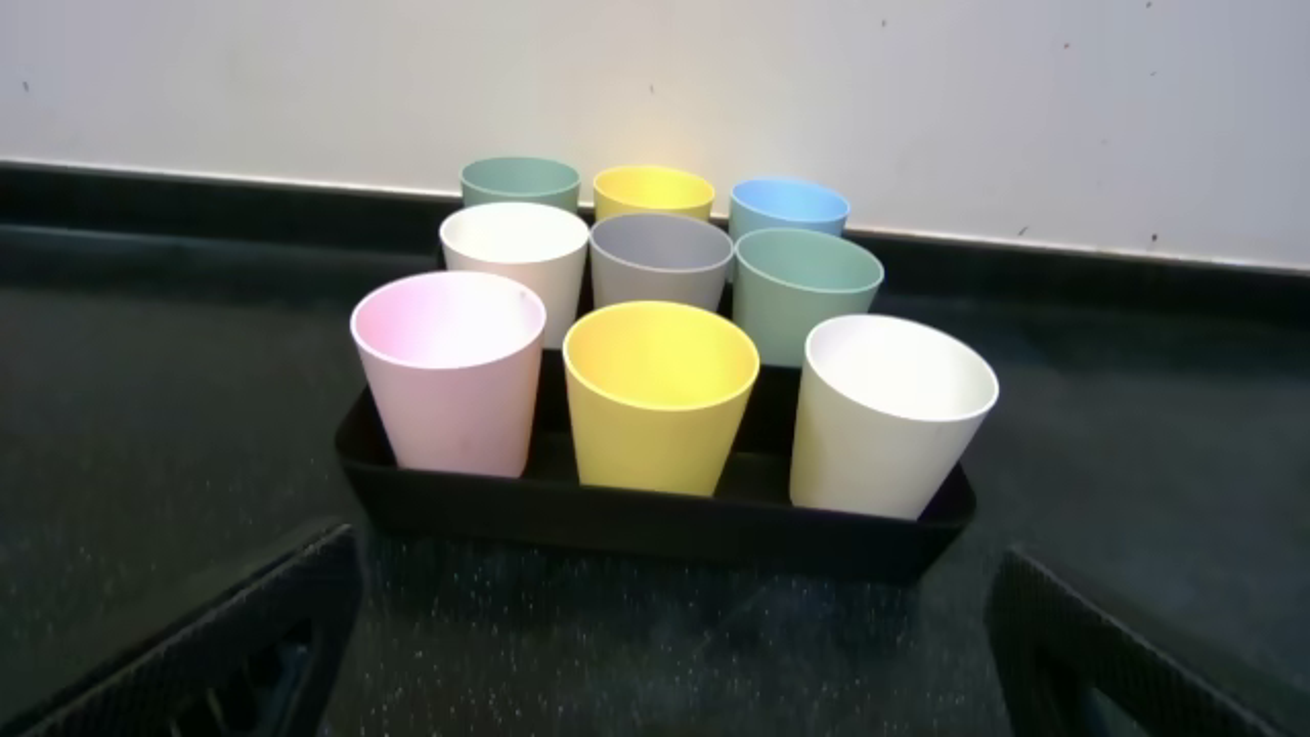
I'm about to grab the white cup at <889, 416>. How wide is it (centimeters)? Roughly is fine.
Close to 7 cm.
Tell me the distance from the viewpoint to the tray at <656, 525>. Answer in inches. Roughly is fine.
Depth: 11 in.
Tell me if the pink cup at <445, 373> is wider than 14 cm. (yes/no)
no
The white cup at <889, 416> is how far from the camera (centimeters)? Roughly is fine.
Looks like 24 cm.
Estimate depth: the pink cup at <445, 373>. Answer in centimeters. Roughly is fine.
Depth: 24 cm.
